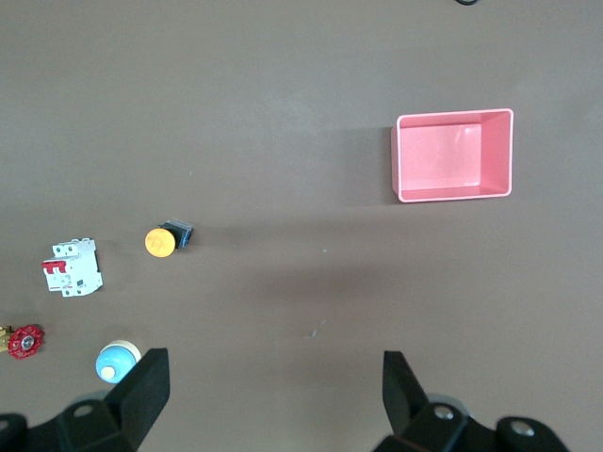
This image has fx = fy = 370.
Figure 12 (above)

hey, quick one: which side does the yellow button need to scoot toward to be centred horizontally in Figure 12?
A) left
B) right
B)

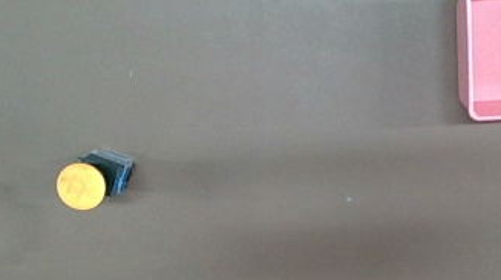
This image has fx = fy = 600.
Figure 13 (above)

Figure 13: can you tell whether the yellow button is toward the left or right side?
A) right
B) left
B)

